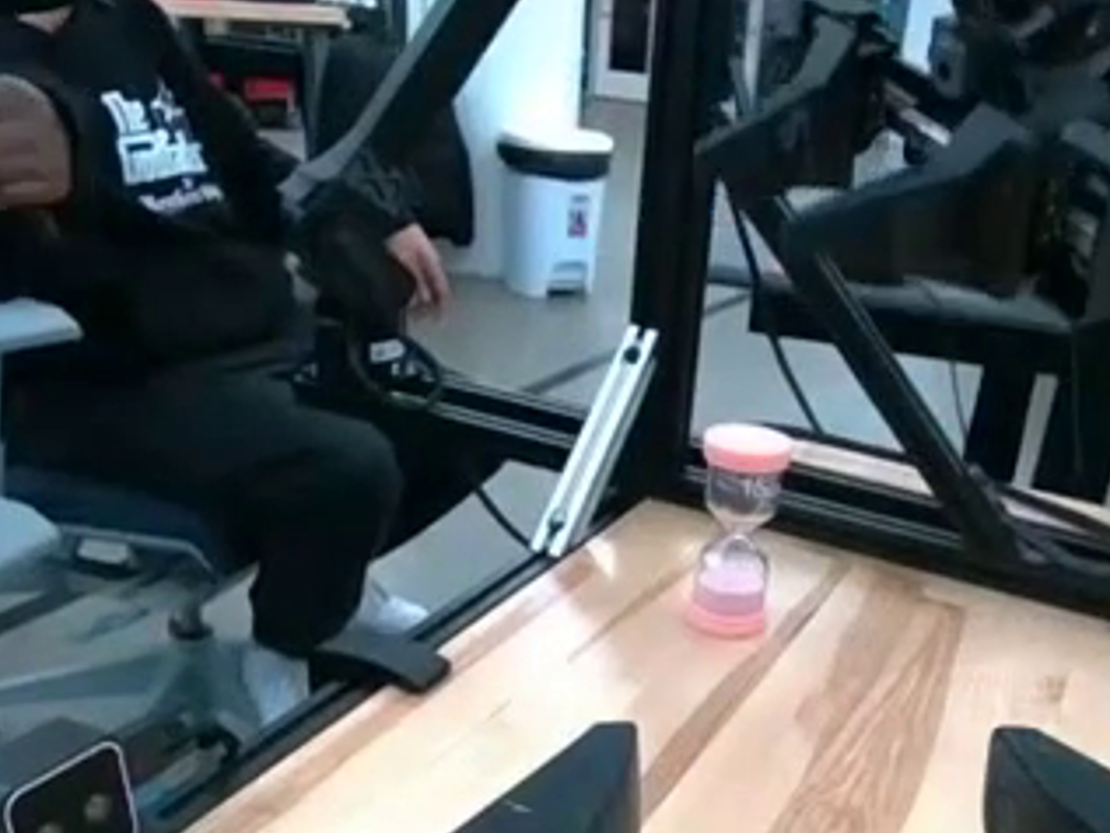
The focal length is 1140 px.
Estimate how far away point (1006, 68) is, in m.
0.386
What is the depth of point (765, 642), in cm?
58.2
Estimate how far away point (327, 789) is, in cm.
43.9
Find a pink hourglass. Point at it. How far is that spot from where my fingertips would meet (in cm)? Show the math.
Where the fingertips would meet: pixel (818, 771), depth ~ 10.9 cm
Pink hourglass: pixel (751, 453), depth ~ 54.5 cm
Forward = object depth - fingertip depth = 54.5 - 10.9 = 43.6 cm
Right of the fingertips ~ 1.0 cm
Down from the fingertips ~ -7.8 cm
Distance = sqrt(forward**2 + right**2 + down**2) = sqrt(43.6**2 + 1.0**2 + (-7.8)**2) = 44.3 cm
